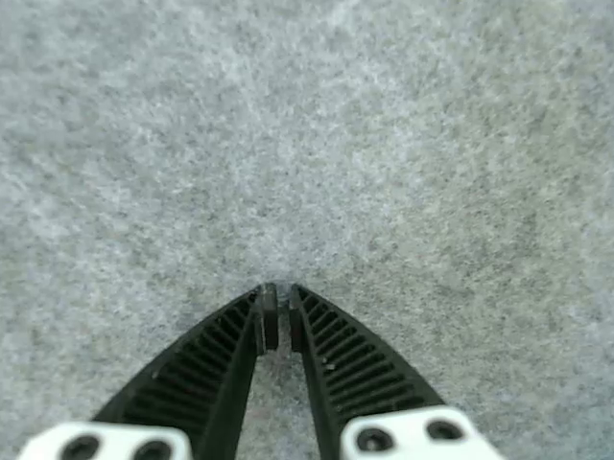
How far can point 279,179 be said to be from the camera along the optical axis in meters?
0.12

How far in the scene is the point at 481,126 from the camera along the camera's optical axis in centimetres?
11.6

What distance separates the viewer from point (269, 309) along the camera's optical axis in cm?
11.2

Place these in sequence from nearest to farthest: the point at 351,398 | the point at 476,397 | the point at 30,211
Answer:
the point at 351,398
the point at 30,211
the point at 476,397

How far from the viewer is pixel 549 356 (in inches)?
5.35

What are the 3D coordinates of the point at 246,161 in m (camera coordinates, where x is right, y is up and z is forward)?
(-0.013, 0.017, 0.113)

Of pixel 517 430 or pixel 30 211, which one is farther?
pixel 517 430

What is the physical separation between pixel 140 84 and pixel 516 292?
11.8 centimetres

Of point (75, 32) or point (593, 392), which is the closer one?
point (75, 32)

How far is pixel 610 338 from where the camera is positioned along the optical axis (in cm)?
13.6

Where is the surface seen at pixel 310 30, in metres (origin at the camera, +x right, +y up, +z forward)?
(0.003, 0.048, 0.107)

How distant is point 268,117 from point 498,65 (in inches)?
2.39

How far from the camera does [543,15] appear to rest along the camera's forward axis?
0.11 meters

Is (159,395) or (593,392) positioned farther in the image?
(593,392)

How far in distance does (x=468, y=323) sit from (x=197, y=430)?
8.7 centimetres

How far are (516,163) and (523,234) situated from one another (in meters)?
0.02

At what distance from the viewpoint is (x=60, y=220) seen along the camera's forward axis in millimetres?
113

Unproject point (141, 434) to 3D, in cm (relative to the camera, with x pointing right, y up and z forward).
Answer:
(-2.5, -3.4, 7.2)

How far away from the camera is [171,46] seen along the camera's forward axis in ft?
0.35

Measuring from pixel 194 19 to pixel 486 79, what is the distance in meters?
0.07

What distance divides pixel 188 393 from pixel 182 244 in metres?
0.04

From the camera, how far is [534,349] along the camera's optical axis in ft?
0.44

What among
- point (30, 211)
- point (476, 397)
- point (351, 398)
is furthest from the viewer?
point (476, 397)
